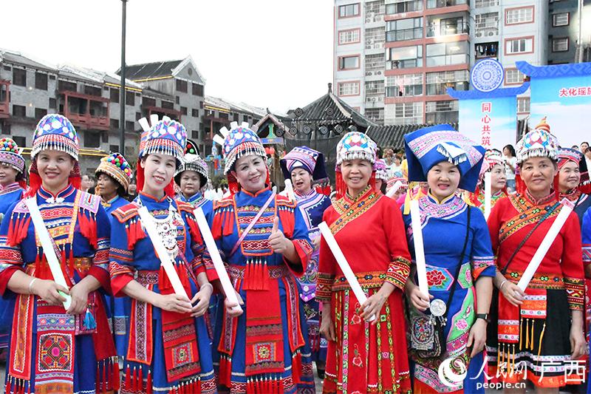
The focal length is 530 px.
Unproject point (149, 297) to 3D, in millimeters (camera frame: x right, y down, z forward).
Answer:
(-781, 538, 2818)

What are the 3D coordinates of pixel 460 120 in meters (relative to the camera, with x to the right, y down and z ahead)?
(5.02, -2.31, 16.00)

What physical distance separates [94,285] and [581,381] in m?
2.95

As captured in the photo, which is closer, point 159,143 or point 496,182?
point 159,143

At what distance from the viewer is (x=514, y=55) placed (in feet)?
111

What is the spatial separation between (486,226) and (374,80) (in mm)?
36236

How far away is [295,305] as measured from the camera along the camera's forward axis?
330 centimetres

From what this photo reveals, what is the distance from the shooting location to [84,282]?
2918 mm

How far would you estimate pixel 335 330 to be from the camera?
3.14 metres

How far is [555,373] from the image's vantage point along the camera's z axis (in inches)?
125

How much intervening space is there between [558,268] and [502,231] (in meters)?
0.39

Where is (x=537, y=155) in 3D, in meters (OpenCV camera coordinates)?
(1.49, -0.25, 3.24)

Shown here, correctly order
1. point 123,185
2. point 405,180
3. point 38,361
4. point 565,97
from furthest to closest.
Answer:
point 565,97 > point 405,180 > point 123,185 > point 38,361

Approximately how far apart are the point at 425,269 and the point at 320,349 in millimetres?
2266

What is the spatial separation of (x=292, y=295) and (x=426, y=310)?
827mm

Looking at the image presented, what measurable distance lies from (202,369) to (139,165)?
4.09 ft

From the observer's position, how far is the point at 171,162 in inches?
121

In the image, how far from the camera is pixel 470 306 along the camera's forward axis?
9.62 ft

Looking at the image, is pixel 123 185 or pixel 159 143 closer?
pixel 159 143

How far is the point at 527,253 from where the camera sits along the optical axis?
3.21m

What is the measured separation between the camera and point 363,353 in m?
2.98

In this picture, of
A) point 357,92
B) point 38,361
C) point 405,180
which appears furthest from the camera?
point 357,92

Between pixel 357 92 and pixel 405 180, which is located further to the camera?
pixel 357 92
